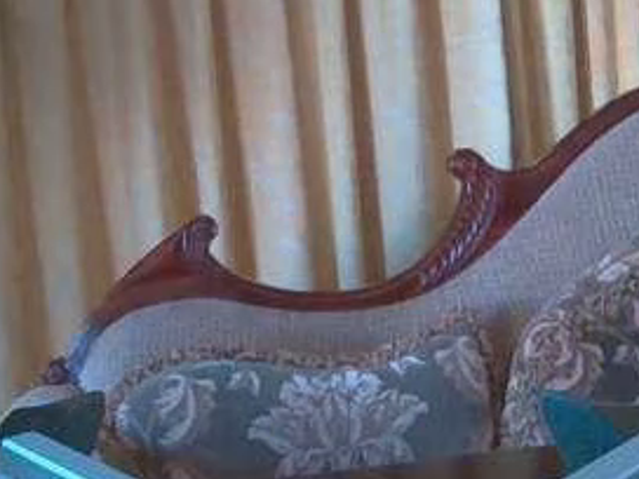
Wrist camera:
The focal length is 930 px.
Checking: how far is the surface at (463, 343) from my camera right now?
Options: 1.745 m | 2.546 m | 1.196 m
1.745 m
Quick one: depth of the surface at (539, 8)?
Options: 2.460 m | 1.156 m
2.460 m
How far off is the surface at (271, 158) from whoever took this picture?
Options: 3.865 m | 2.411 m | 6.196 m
2.411 m
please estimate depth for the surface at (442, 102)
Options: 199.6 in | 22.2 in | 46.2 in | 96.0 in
96.0 in
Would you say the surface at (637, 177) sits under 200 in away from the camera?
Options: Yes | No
Yes
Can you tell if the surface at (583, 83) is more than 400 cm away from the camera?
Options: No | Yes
No
